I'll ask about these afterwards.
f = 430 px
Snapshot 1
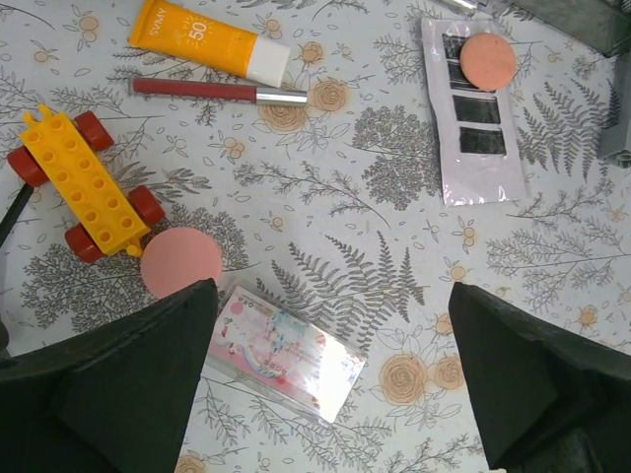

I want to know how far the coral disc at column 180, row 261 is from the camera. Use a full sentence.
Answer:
The distance from the camera to the coral disc at column 180, row 261 is 30.2 centimeters.
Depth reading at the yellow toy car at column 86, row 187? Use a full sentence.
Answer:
The yellow toy car at column 86, row 187 has a depth from the camera of 28.6 centimeters.
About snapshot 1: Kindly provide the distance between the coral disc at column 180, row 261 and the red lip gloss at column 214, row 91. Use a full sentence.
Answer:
From the coral disc at column 180, row 261 to the red lip gloss at column 214, row 91 it is 13.1 centimeters.
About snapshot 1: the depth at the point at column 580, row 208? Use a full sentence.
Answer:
The picture puts the point at column 580, row 208 at a depth of 37.7 centimeters.
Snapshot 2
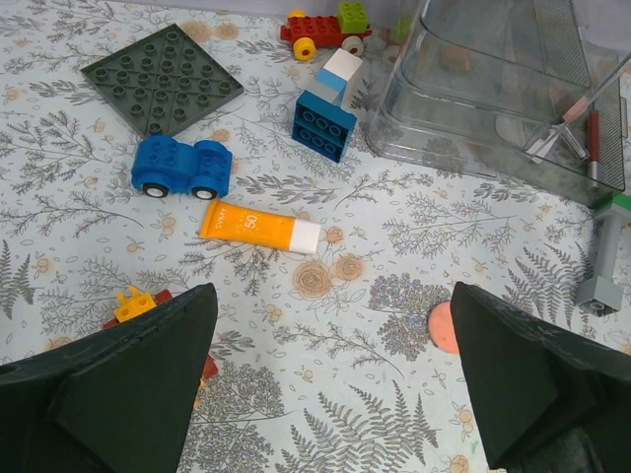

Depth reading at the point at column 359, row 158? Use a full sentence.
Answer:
By my estimate, the point at column 359, row 158 is 49.8 centimeters from the camera.
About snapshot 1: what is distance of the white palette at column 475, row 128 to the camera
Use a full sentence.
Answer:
The scene depth at the white palette at column 475, row 128 is 36.7 centimeters.
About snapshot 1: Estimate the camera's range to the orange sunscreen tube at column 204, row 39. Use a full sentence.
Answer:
The orange sunscreen tube at column 204, row 39 is at a depth of 32.2 centimeters.
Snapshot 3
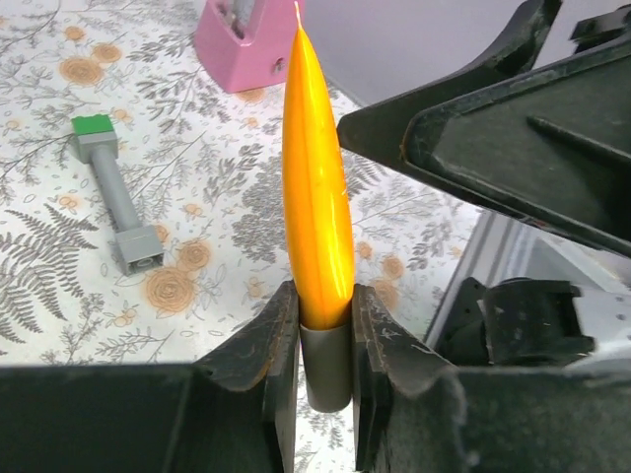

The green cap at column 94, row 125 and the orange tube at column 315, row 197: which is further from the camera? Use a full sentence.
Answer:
Of the green cap at column 94, row 125 and the orange tube at column 315, row 197, the one sitting further away is the green cap.
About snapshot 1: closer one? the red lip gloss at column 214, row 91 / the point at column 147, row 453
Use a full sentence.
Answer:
Depth-wise, of the red lip gloss at column 214, row 91 and the point at column 147, row 453, the nearer is the point at column 147, row 453.
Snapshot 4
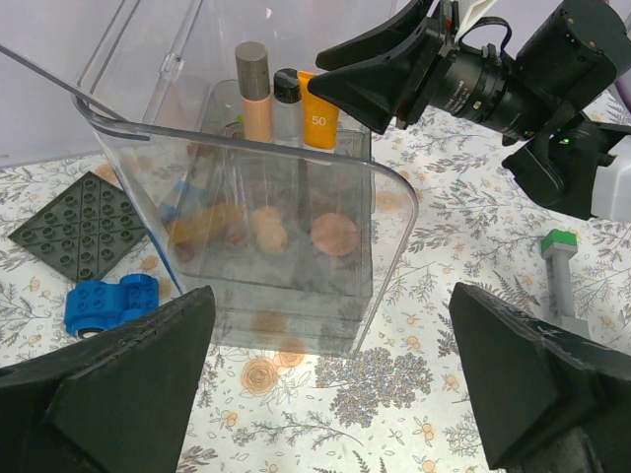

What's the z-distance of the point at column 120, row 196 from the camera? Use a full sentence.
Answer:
The picture puts the point at column 120, row 196 at a depth of 57.2 centimeters.
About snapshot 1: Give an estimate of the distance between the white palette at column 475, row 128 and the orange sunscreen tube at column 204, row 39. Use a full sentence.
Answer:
The vector from the white palette at column 475, row 128 to the orange sunscreen tube at column 204, row 39 has a length of 23.4 centimeters.
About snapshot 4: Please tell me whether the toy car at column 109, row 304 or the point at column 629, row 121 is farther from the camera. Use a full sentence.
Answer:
Of the toy car at column 109, row 304 and the point at column 629, row 121, the one sitting further away is the point at column 629, row 121.
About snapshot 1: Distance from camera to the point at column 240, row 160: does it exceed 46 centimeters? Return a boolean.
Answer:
false
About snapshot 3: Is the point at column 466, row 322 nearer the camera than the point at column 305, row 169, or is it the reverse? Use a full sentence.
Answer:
Of the point at column 305, row 169 and the point at column 466, row 322, the one nearer the lens is the point at column 305, row 169.
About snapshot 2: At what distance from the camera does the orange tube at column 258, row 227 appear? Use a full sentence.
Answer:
The distance between the lens and the orange tube at column 258, row 227 is 42.6 centimeters.
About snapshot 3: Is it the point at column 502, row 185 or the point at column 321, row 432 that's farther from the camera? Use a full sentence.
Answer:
Out of the point at column 502, row 185 and the point at column 321, row 432, the one further from the camera is the point at column 321, row 432.
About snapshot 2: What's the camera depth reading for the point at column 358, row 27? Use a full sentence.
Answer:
The point at column 358, row 27 sits 53.4 centimeters from the camera.
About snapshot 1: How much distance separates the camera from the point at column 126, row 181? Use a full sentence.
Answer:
The picture puts the point at column 126, row 181 at a depth of 31.9 centimeters.
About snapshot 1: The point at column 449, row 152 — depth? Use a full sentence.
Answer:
The distance from the camera to the point at column 449, row 152 is 35.9 centimeters.
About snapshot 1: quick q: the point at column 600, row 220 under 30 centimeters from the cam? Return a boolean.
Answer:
false
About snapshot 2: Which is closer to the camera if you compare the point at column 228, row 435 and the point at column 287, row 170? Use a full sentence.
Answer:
Comparing the point at column 228, row 435 and the point at column 287, row 170, the smaller distance from the camera belongs to the point at column 228, row 435.
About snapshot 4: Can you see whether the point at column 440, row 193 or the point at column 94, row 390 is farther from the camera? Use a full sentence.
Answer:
Of the point at column 440, row 193 and the point at column 94, row 390, the more remote from the camera is the point at column 440, row 193.
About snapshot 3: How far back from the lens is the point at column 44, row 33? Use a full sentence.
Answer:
The point at column 44, row 33 sits 47.2 centimeters from the camera.
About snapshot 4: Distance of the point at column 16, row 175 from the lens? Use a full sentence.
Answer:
The z-distance from the camera to the point at column 16, row 175 is 59.2 centimeters.
